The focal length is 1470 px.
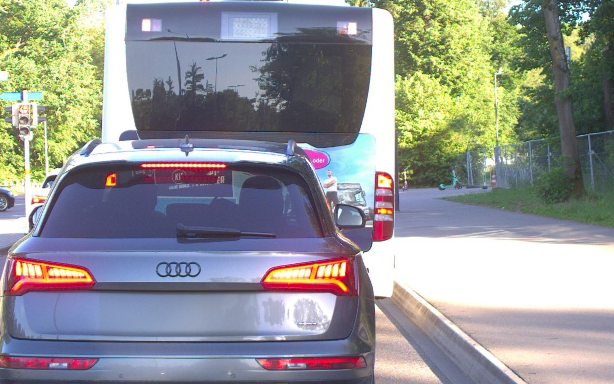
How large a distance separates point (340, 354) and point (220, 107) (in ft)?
19.6

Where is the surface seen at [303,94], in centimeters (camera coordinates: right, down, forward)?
(-3, -82, 1234)

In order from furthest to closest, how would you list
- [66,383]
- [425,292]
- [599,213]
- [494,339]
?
1. [599,213]
2. [425,292]
3. [494,339]
4. [66,383]

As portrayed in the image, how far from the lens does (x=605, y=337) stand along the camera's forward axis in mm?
11337

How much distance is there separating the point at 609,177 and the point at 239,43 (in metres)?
33.2

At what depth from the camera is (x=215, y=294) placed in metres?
6.54

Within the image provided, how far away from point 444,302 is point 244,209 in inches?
312

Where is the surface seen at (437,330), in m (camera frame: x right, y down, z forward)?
(1.19, 1.25, 13.39)

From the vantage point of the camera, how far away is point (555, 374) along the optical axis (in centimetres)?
946

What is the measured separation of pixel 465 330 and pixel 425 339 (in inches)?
25.6

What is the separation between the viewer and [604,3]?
1888 inches

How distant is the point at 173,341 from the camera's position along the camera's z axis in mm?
6556

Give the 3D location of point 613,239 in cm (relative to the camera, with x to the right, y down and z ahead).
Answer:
(492, 77, 2366)

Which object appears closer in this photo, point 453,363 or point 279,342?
point 279,342

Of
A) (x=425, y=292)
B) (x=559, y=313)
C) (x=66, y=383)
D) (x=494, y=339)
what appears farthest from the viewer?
(x=425, y=292)

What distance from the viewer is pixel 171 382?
6.46 meters

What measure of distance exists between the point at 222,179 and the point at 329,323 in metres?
0.88

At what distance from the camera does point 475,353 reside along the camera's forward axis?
435 inches

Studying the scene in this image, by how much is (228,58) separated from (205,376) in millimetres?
6154

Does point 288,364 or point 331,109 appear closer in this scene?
point 288,364

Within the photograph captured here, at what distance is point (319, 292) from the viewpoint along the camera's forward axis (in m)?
6.64

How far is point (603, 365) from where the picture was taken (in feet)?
32.0

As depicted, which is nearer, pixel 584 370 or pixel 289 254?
pixel 289 254
